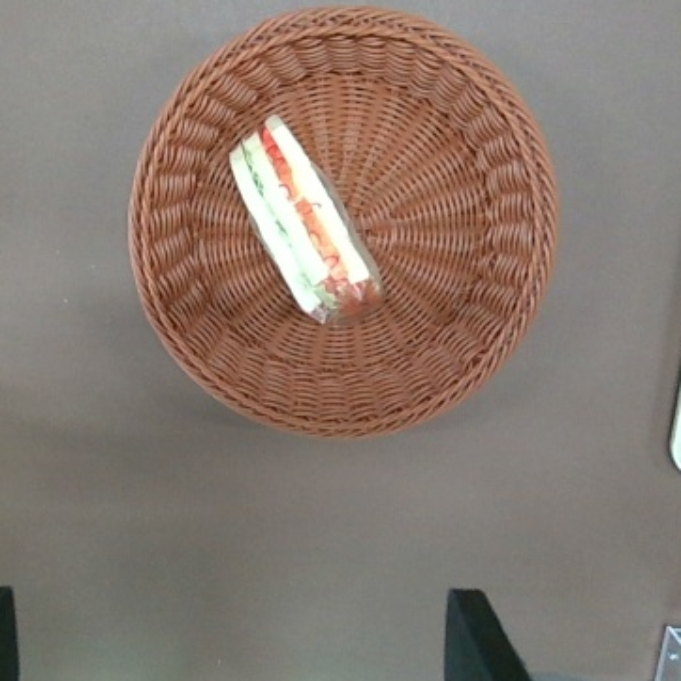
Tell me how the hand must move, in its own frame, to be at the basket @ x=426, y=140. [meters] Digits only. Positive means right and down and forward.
(0.110, -0.151, 0.382)
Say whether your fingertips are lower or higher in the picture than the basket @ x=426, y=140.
lower
